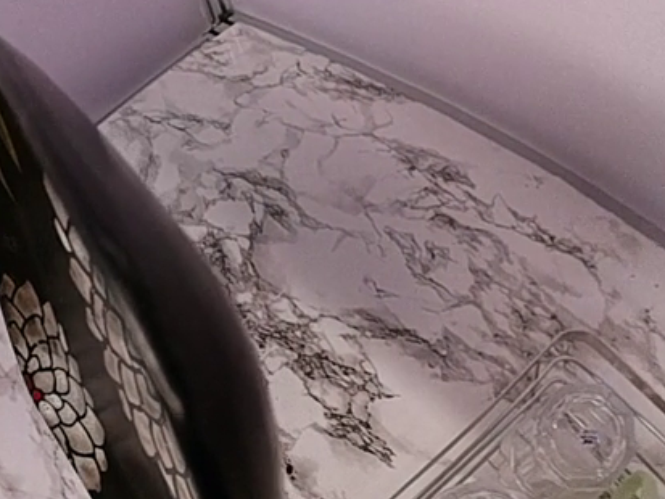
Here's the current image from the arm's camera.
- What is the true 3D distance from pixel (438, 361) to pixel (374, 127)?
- 0.273 m.
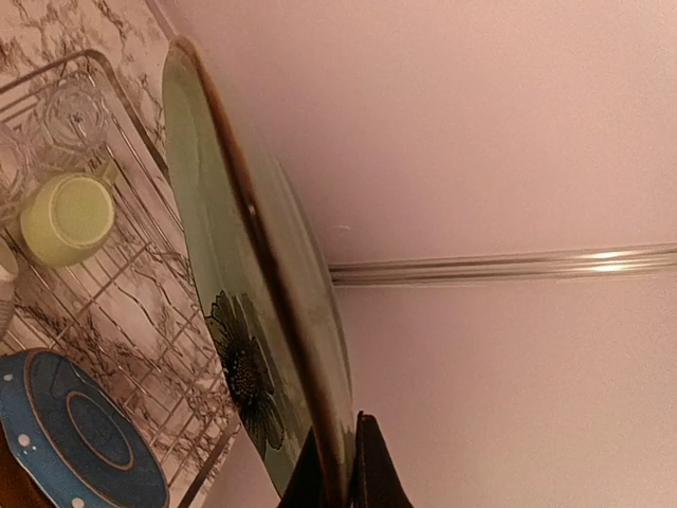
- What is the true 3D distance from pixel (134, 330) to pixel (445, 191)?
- 0.462 m.
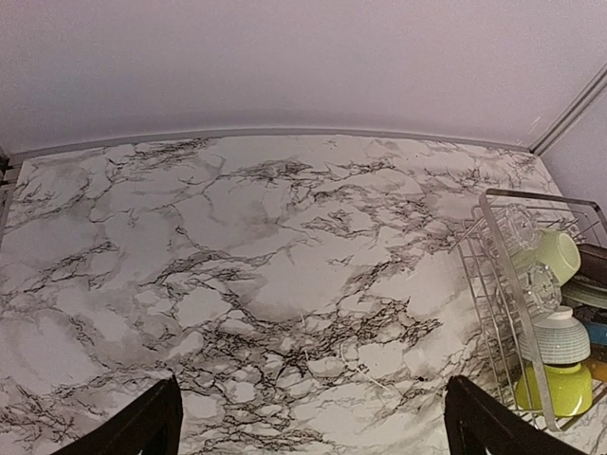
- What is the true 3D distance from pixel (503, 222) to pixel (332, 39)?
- 0.318 m.
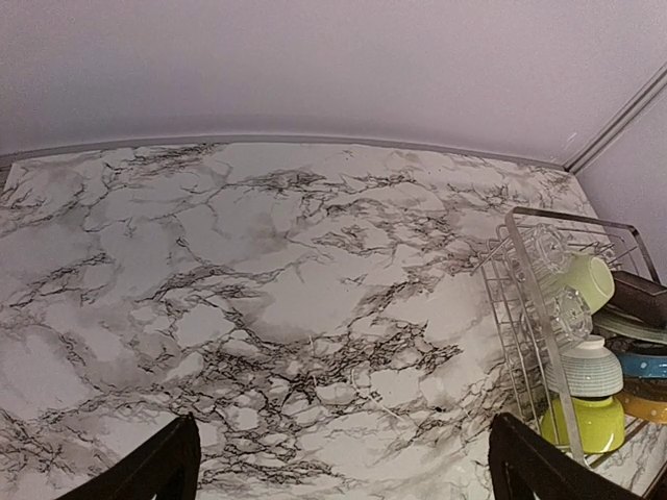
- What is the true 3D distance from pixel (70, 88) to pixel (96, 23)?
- 0.094 m.
